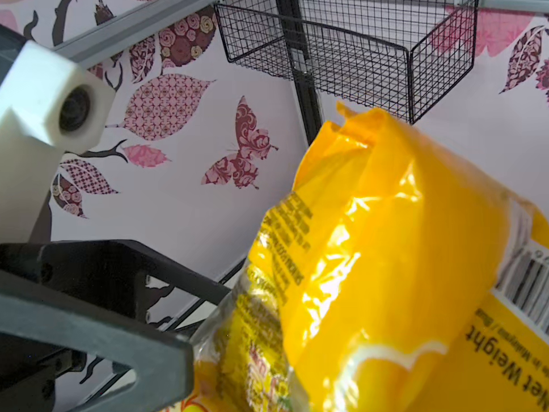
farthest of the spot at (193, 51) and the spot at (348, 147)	The spot at (193, 51).
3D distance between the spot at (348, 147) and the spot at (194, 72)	0.646 m.
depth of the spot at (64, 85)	0.159 m.
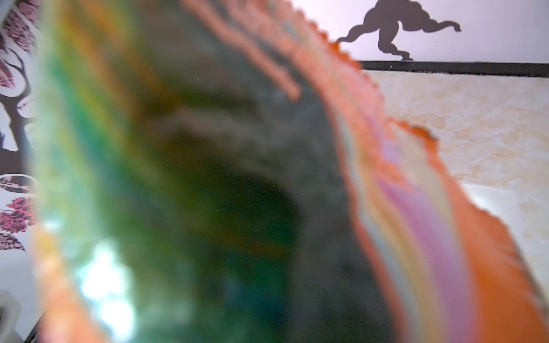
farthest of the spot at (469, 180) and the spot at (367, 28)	The spot at (367, 28).
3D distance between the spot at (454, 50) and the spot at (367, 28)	0.178 m.
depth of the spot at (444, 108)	0.378 m.
